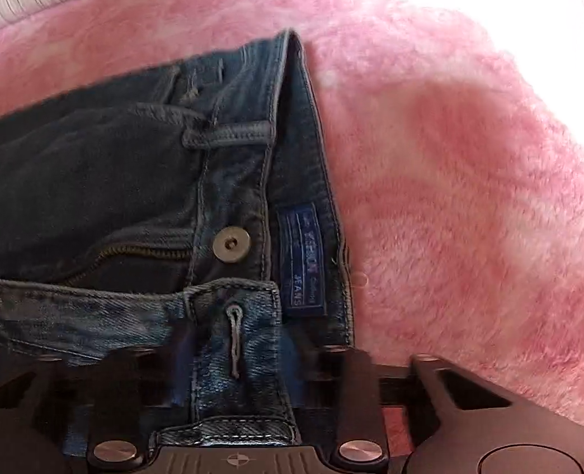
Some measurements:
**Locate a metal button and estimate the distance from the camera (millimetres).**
(232, 245), 192 millimeters

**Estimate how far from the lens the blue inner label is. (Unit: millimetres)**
191 millimeters

